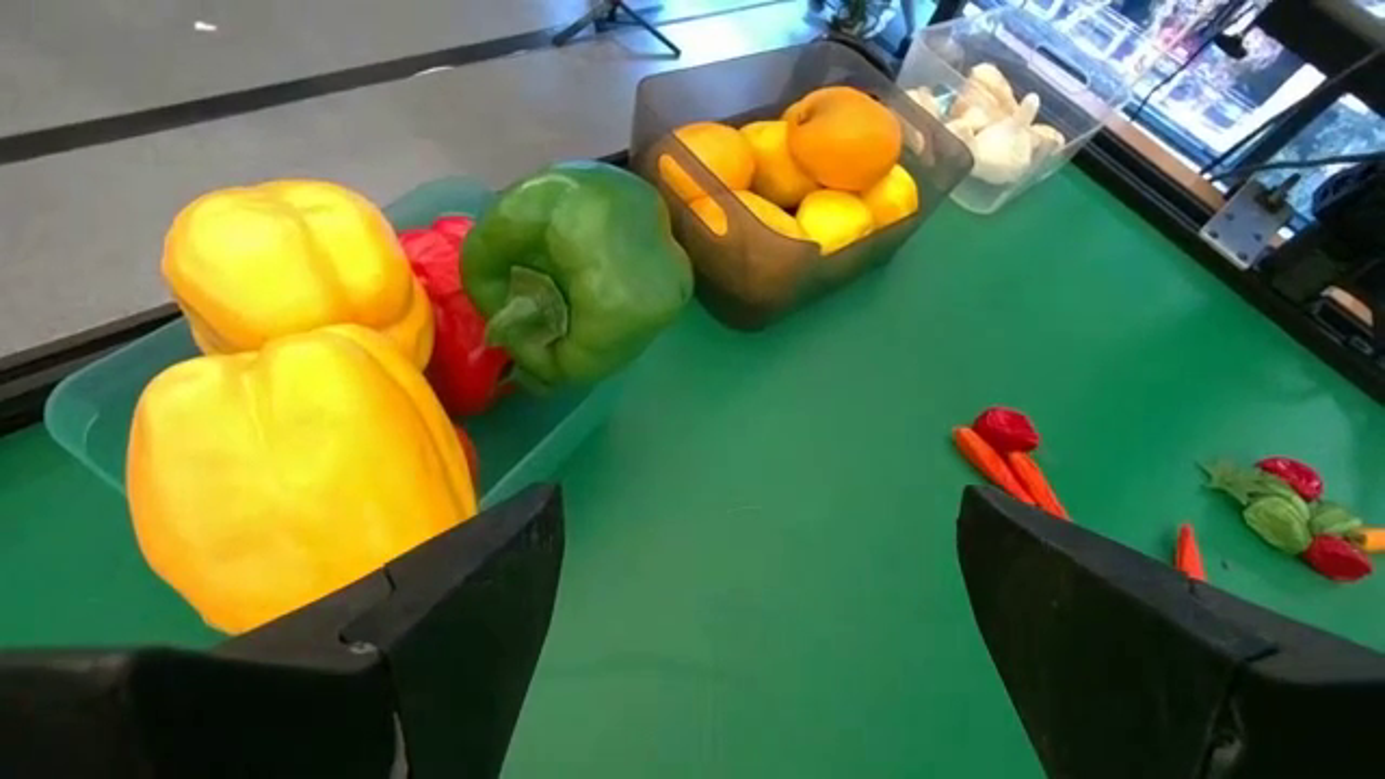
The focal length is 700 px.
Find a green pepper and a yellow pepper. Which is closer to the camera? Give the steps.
Green pepper: pixel (574, 267), depth ≈ 22.9 cm
Yellow pepper: pixel (295, 464), depth ≈ 16.2 cm
Compare the depths: 16.2 < 22.9
Answer: yellow pepper
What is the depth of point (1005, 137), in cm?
53.9
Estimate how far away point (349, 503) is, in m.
0.165
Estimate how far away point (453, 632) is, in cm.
6.7
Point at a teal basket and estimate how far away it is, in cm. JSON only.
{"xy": [511, 440], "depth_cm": 32.3}
